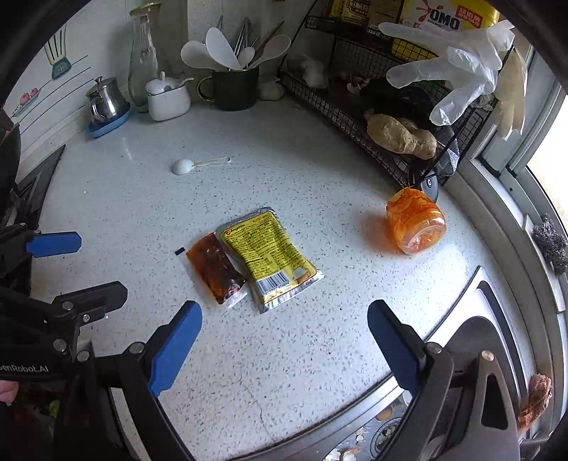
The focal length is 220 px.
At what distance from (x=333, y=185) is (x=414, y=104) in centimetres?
17.1

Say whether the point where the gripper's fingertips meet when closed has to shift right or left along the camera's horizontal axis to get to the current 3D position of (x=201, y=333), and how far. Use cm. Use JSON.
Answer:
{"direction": "left", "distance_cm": 7.5}

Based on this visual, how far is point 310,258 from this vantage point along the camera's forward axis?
0.214 meters

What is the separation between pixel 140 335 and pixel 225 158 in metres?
0.245

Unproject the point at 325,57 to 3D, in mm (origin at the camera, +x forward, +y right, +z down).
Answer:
(377, 95, -444)

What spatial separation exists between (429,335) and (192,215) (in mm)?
295

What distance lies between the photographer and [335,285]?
0.664 ft

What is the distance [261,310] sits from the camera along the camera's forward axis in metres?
0.183

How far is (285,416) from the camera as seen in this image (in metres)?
0.136

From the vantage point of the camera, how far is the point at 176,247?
203 mm

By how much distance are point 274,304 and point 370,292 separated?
96 mm

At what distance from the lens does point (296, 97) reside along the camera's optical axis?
416 millimetres

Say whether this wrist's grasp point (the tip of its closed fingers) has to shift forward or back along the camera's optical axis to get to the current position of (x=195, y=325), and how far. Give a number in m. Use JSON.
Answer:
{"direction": "back", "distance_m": 0.033}

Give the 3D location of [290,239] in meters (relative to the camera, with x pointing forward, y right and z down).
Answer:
(0.224, 0.004, -0.002)

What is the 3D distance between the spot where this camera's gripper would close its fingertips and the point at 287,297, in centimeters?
6.4

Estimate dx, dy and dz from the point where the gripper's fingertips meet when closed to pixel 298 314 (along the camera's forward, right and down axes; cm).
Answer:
(5.5, 1.0, 2.9)

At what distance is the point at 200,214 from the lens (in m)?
0.228

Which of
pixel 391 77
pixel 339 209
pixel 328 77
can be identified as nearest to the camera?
pixel 391 77

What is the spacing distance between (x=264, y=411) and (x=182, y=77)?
53.1 centimetres

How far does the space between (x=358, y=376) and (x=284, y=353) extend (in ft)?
0.235

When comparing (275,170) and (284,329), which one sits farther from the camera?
(275,170)

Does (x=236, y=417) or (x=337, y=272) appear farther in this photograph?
(x=337, y=272)

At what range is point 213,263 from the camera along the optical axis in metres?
0.195

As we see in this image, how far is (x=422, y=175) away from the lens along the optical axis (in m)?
0.246

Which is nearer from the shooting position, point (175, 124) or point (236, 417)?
point (236, 417)

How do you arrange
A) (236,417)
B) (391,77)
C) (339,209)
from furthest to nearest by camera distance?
(339,209)
(391,77)
(236,417)

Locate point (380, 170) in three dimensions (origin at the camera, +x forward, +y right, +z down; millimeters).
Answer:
(306, 148, -111)
